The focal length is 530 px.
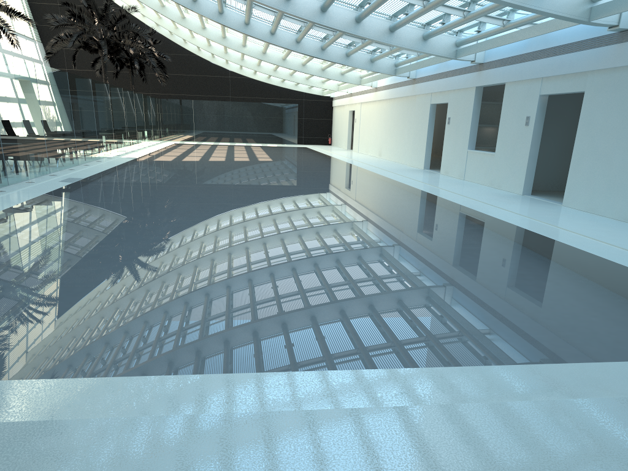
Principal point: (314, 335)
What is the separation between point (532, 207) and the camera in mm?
11112

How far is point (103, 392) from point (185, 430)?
28.9 inches

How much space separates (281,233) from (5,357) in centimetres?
484

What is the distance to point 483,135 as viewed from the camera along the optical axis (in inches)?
695

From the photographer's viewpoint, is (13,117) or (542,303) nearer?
(542,303)

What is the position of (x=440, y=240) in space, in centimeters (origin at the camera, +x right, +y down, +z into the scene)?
(184, -139, 781)

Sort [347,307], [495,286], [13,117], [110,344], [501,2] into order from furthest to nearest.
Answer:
[13,117] > [501,2] > [495,286] > [347,307] > [110,344]

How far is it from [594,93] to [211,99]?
31.4 metres

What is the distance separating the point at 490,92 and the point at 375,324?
51.7 feet

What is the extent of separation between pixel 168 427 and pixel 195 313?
74.4 inches

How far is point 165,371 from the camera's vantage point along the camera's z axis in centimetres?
346

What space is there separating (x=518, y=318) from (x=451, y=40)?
510 inches

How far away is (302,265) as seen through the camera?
6142 millimetres

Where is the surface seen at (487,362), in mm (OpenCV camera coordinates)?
(1224, 192, 3777)

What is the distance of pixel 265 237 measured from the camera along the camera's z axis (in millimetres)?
7609

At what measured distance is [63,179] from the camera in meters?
13.3

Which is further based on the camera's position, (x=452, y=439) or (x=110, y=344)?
(x=110, y=344)

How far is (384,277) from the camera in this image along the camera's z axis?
579 centimetres

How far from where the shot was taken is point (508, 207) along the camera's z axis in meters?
11.0

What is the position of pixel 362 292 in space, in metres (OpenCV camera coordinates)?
(0.48, -0.41, 5.24)

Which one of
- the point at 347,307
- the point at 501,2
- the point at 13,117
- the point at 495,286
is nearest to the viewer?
the point at 347,307

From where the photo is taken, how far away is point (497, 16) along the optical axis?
11.9 m
